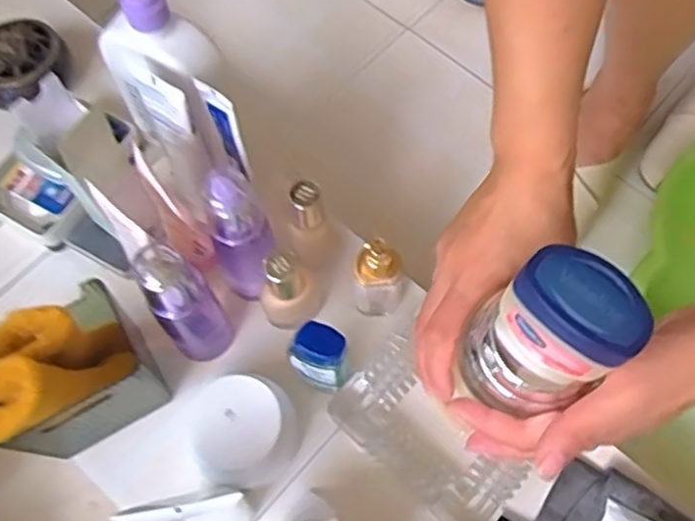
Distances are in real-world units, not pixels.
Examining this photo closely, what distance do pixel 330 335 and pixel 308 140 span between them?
12.29 inches

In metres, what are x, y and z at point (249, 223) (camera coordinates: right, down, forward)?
(-0.069, -0.026, 0.495)

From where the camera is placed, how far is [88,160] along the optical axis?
0.47 metres

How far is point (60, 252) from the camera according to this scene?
2.008 ft

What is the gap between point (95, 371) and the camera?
48.7 centimetres

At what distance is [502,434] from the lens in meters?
0.34

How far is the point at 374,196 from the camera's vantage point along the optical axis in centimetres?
71.8

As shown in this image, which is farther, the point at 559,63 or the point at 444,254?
the point at 444,254

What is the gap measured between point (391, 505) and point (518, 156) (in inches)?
11.55

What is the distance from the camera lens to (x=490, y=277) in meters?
0.38

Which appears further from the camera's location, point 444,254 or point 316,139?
point 316,139

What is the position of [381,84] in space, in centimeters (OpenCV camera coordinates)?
(3.9, -20.0, 78.8)

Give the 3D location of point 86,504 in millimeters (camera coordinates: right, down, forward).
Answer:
(-231, 217, 628)

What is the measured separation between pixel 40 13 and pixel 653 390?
0.69 metres

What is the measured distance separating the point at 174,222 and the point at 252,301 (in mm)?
91

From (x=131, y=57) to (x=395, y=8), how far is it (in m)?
0.41

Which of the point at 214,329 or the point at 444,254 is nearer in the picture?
the point at 444,254

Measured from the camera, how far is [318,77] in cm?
78.0

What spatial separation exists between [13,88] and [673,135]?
645mm

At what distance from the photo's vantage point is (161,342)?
0.59 meters

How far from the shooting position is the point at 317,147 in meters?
0.73

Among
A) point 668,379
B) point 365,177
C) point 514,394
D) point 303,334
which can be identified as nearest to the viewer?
point 668,379

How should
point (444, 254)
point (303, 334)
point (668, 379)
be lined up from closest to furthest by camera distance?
point (668, 379), point (444, 254), point (303, 334)
